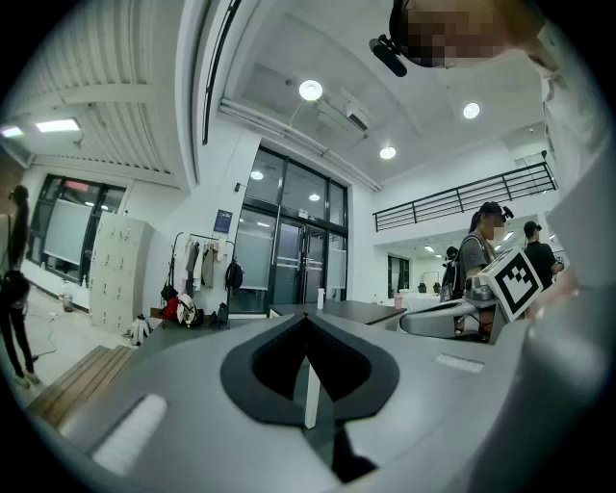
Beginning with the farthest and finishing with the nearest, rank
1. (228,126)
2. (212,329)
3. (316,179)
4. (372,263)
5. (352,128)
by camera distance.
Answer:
1. (372,263)
2. (316,179)
3. (352,128)
4. (228,126)
5. (212,329)

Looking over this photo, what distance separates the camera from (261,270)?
3.384 m

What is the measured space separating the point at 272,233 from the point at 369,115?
457.8 cm

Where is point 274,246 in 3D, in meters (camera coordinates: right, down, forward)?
(-0.838, 0.055, 3.631)

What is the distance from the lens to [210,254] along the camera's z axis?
210.5 centimetres

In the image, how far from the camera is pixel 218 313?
213.6cm

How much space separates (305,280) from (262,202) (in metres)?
2.411

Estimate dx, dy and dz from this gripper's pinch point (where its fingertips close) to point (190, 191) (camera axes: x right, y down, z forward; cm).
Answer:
(-226.3, -106.6, 214.2)

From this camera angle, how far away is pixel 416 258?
825.4cm

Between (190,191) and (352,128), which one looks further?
(352,128)

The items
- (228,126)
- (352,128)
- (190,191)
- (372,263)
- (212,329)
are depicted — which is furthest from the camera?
(372,263)

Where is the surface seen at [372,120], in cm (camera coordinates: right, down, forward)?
(200.8, -385.8, 352.6)

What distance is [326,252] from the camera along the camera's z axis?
457.3 centimetres

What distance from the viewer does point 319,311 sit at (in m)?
1.244

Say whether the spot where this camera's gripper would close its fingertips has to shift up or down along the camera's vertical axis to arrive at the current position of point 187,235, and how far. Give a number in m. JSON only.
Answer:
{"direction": "up", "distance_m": 0.199}

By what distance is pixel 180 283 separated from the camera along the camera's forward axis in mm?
1862

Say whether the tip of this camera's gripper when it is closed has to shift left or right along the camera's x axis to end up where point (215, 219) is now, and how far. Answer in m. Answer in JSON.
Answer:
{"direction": "left", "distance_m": 1.862}

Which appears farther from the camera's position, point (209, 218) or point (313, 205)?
point (313, 205)

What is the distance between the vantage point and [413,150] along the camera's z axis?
418.2 cm

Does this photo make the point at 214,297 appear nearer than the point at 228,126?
Yes

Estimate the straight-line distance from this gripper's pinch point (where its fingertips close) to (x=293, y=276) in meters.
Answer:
3.880

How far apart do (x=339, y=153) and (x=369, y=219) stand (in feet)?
9.513

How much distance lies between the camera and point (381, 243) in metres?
5.506

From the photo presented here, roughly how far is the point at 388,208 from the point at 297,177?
12.766 feet

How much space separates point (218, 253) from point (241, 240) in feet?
3.009

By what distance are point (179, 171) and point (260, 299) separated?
3057mm

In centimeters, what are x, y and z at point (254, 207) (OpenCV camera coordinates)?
(-131.7, -90.2, 342.5)
